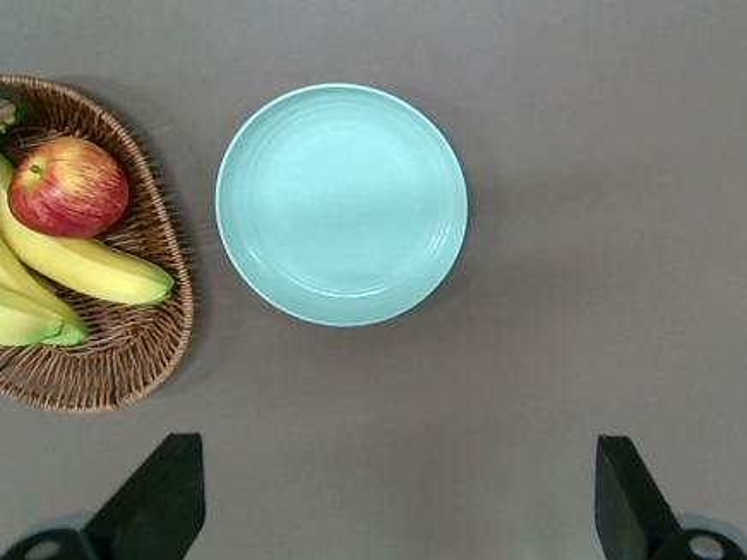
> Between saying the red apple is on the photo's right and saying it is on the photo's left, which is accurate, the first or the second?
The second.
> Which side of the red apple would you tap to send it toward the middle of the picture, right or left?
Left.
